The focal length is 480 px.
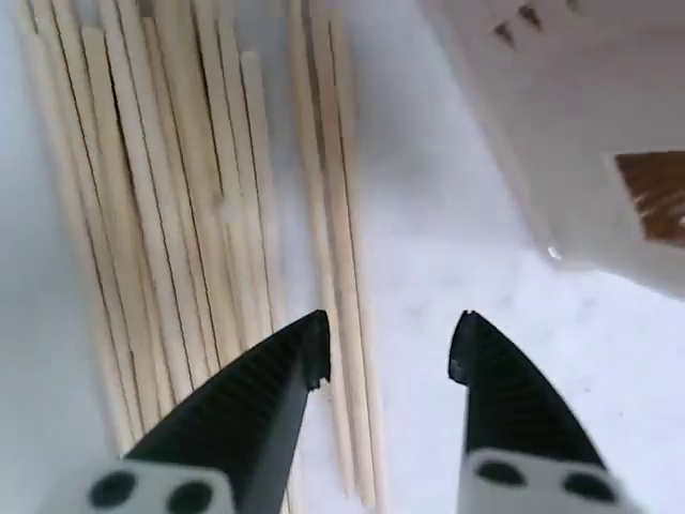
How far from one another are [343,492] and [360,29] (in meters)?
0.16

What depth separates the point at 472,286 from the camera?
17.4 centimetres

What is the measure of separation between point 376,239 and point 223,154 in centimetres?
5.8

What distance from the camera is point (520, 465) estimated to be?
77 mm

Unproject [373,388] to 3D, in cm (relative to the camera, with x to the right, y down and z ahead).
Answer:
(0.7, 4.8, 17.6)

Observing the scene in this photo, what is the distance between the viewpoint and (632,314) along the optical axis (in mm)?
182

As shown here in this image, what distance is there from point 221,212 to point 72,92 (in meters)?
0.06

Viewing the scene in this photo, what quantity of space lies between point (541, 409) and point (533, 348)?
0.09m

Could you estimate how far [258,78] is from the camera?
15.5 cm

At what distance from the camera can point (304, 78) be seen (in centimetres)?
15.7

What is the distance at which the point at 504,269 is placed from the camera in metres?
0.17

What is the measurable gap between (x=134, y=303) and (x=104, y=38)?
83 millimetres

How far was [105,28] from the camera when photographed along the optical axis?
148 mm

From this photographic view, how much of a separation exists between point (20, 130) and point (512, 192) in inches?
6.34

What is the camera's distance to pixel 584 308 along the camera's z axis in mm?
180

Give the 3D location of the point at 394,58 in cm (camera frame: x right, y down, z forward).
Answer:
(1.3, -6.5, 15.8)

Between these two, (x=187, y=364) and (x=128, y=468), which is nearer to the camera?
(x=128, y=468)

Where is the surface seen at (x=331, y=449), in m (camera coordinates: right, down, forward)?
(-0.008, 0.071, 0.178)

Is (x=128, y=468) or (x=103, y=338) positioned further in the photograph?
(x=103, y=338)

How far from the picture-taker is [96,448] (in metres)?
0.17
